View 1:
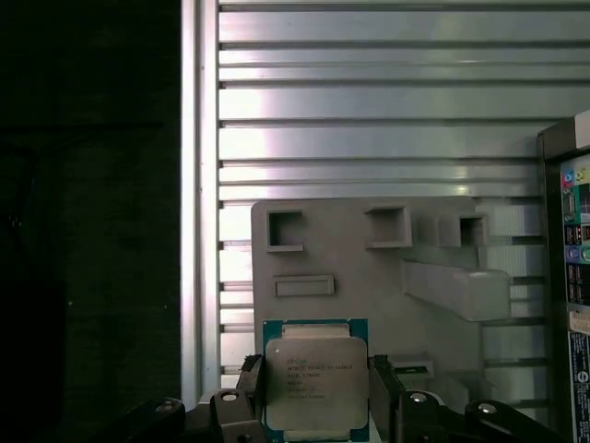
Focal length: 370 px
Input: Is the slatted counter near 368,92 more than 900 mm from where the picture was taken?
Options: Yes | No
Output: No
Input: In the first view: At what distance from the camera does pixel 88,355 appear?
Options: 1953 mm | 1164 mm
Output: 1164 mm
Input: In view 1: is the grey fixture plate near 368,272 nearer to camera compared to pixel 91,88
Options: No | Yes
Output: Yes
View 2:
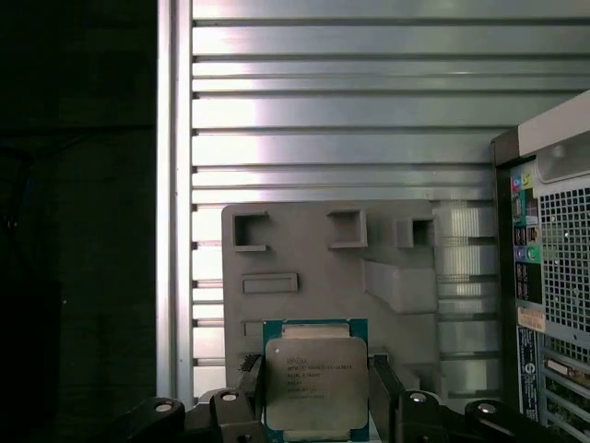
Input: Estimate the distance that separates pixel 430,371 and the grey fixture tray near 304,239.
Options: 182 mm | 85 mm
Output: 182 mm
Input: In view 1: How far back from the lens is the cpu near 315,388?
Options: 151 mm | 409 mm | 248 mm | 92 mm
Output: 151 mm
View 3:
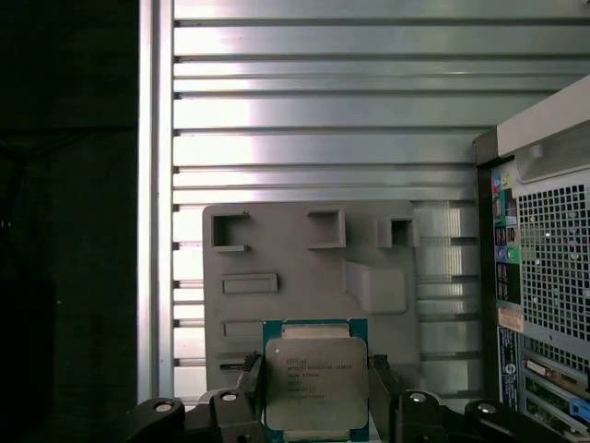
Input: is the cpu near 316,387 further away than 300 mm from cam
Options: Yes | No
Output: No
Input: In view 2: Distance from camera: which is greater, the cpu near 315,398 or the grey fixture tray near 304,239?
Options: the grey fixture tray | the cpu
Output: the grey fixture tray
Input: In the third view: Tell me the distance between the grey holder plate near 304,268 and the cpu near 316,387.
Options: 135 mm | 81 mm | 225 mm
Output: 225 mm
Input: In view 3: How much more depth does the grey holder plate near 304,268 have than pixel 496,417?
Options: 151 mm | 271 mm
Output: 271 mm
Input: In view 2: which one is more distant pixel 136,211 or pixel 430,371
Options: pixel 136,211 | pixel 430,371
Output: pixel 136,211
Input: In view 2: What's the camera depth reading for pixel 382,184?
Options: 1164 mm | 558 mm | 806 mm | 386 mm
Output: 386 mm
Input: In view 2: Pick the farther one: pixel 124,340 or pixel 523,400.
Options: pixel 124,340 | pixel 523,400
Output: pixel 124,340
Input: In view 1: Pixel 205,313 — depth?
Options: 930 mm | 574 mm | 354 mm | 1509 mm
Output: 354 mm
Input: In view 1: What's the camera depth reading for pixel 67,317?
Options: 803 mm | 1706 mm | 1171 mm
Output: 1171 mm
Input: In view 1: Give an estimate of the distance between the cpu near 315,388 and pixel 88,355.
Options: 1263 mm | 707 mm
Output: 1263 mm
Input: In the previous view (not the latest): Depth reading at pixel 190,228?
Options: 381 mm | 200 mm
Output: 381 mm
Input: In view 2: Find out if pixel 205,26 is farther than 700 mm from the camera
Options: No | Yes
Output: No
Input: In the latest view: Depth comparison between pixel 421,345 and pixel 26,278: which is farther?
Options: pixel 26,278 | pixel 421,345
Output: pixel 26,278
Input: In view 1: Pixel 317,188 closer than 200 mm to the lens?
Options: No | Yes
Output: No
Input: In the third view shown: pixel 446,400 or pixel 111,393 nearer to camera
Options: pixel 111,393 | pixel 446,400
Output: pixel 446,400
